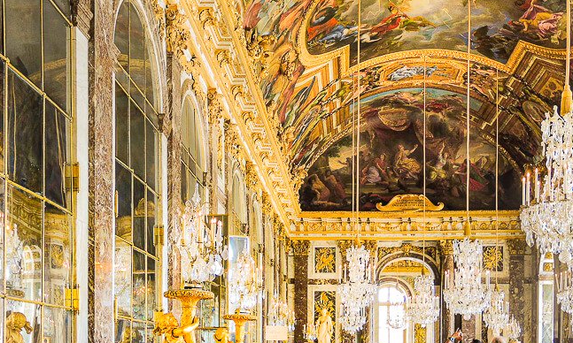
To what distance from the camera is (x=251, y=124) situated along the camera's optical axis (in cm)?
2124

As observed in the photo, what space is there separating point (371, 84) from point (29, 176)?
81.1 ft

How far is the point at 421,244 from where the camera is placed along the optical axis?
36744mm

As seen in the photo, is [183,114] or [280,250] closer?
[183,114]

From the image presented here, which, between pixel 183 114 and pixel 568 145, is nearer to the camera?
pixel 568 145

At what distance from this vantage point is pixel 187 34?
13005mm

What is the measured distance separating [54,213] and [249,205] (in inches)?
600

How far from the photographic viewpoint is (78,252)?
789cm

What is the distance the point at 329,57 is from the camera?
83.7 feet

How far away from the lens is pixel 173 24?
1214 cm

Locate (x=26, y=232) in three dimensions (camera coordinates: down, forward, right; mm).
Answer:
(437, 6549, -1848)

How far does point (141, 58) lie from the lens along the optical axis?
1076 centimetres

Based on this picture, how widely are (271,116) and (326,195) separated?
13.5 m

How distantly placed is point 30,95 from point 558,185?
6.39 metres

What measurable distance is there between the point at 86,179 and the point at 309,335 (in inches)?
1013

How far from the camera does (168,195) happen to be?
1186 centimetres

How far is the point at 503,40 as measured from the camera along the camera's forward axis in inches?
1034

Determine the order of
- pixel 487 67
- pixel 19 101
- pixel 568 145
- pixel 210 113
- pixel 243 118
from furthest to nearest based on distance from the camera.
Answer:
1. pixel 487 67
2. pixel 243 118
3. pixel 210 113
4. pixel 568 145
5. pixel 19 101

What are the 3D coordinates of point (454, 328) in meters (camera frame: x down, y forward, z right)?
(6.14, 35.88, 6.57)

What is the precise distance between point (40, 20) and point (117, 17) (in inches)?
106

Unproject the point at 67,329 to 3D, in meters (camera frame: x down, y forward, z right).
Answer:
(1.31, 7.61, -1.81)

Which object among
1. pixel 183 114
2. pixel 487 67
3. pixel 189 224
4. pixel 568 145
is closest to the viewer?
pixel 189 224

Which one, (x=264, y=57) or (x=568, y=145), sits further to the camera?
(x=264, y=57)
